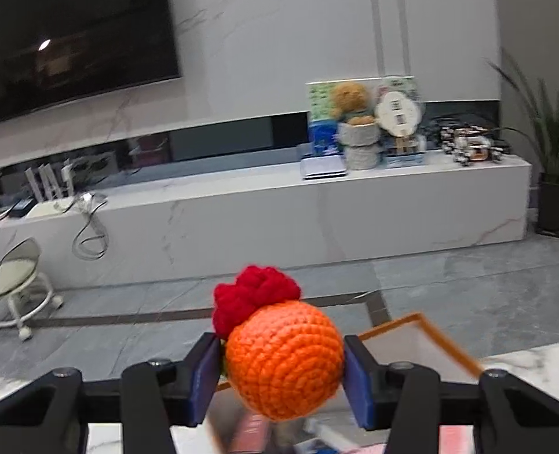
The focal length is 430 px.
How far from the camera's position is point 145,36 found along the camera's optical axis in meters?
1.36

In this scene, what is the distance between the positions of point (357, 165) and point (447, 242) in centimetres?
43.5

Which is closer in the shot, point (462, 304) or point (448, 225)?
point (462, 304)

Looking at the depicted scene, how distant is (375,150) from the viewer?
4.891ft

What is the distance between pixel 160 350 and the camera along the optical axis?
47.57 inches

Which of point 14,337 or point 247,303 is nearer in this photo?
point 247,303

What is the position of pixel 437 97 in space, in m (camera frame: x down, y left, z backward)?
(-0.504, -0.609, -1.555)

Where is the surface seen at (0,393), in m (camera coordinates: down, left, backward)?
(0.234, 0.401, -0.495)

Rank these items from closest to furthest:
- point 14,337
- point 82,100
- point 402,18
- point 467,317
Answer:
point 467,317, point 14,337, point 402,18, point 82,100

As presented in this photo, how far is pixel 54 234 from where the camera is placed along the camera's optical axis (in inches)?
59.00

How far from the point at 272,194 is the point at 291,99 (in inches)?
15.52

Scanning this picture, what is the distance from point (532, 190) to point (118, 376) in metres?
1.77

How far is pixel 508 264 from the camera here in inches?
53.97

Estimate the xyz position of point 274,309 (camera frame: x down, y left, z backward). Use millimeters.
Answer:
(24, 1, -128)

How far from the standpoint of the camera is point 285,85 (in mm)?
1547

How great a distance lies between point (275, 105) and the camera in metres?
1.58

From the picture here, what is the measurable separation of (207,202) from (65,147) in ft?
2.35

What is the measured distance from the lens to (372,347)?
38.1 cm

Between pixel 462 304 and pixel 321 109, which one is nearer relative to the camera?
pixel 462 304

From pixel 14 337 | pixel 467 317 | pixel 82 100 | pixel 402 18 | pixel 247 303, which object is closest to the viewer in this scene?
pixel 247 303

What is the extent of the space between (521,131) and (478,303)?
0.85 m

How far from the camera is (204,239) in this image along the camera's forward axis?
150.6cm

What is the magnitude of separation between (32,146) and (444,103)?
170.3 cm
